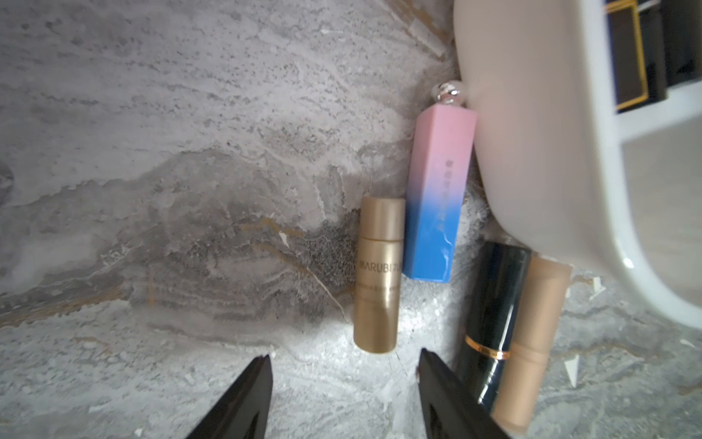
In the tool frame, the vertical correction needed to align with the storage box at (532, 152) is 2.8 in up.
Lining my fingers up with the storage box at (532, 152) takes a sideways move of 2.5 in right.
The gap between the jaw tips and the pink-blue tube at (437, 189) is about 2.9 in.
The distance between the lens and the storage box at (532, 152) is 3.3 in.
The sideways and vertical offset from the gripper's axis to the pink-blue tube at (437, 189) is 1.5 in right and 2.1 in up.
